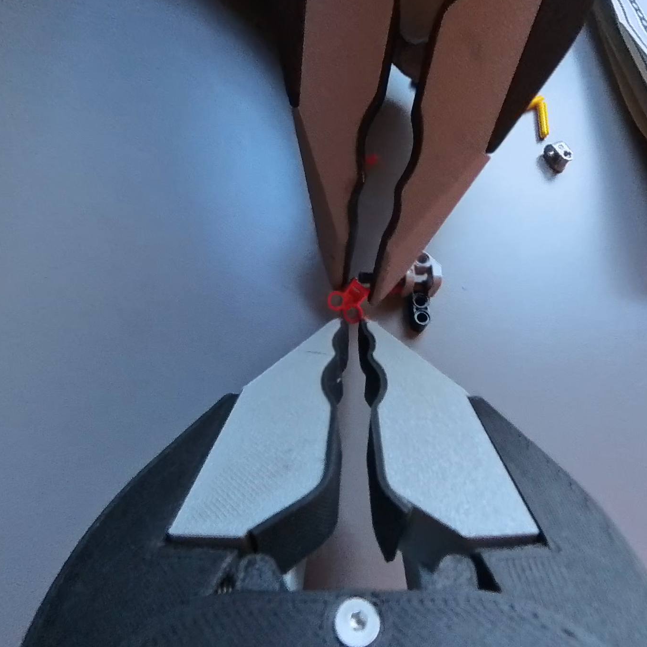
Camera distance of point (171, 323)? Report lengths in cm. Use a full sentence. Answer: The range from the camera to point (171, 323) is 16.6 cm.
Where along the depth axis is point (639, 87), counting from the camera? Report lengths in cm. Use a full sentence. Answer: The distance from the camera to point (639, 87) is 22.2 cm.
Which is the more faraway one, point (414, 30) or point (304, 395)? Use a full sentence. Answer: Measured from the camera, the farther of point (414, 30) and point (304, 395) is point (414, 30).
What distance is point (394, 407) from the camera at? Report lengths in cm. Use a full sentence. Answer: Point (394, 407) has a depth from the camera of 8.9 cm.
